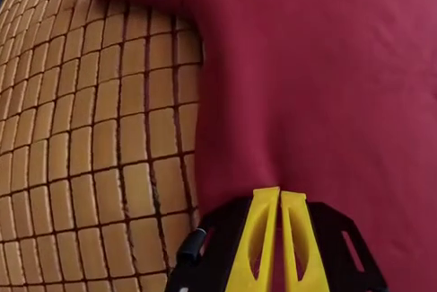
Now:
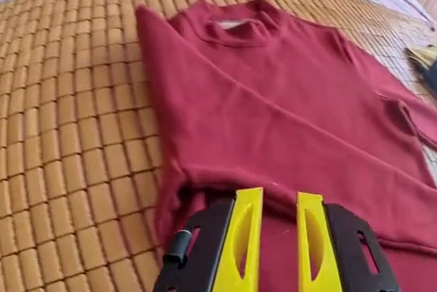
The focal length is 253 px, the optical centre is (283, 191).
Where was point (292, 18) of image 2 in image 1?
out of view
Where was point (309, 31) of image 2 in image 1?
out of view
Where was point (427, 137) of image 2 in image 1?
out of view
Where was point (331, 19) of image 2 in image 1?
out of view
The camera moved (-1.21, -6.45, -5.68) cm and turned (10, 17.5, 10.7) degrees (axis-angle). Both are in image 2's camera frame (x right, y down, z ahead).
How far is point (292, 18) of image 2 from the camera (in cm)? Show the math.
In image 1: out of view, so can't triangulate
Depth by eye ≈ 38.5 cm
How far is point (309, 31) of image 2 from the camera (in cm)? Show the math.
In image 1: out of view, so can't triangulate
Depth by eye ≈ 39.4 cm
